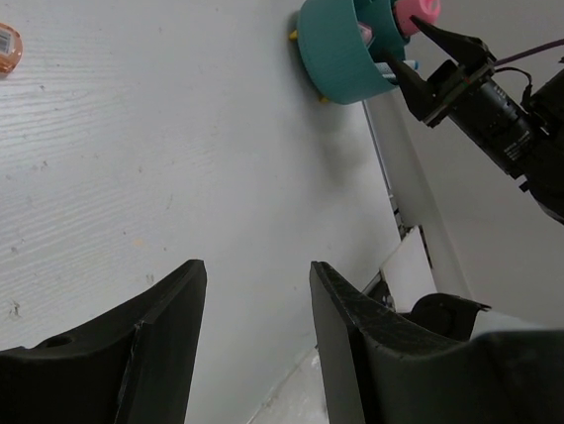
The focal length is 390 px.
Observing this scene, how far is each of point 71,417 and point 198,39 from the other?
369 millimetres

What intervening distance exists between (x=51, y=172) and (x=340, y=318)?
228 millimetres

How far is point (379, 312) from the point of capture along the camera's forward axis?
0.092 m

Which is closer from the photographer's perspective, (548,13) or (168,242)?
(168,242)

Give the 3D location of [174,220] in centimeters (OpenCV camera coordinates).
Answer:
(-8.7, 0.7, 31.1)

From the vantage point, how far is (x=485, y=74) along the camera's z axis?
0.391m

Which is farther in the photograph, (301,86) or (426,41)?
(426,41)

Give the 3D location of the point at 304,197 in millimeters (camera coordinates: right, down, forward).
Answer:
(26, -17, 462)

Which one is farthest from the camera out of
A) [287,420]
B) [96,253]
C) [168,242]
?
[287,420]

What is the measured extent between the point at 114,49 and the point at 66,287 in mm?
181

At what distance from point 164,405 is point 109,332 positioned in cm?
2.9

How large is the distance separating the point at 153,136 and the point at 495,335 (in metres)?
0.309

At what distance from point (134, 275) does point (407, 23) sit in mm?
402

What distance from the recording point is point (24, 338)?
0.703ft

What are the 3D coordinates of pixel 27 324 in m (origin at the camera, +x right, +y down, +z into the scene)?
(-0.148, 0.065, 0.217)

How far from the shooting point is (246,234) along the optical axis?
1.229 ft

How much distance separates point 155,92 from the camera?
317mm

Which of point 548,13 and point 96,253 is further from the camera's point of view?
point 548,13

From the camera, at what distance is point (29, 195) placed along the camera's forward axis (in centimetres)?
23.0

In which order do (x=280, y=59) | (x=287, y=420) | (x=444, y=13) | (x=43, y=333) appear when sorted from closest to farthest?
(x=43, y=333), (x=287, y=420), (x=280, y=59), (x=444, y=13)

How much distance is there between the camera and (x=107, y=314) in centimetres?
9.1

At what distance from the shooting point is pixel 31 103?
24.0 cm

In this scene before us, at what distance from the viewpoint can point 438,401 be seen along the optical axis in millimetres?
44
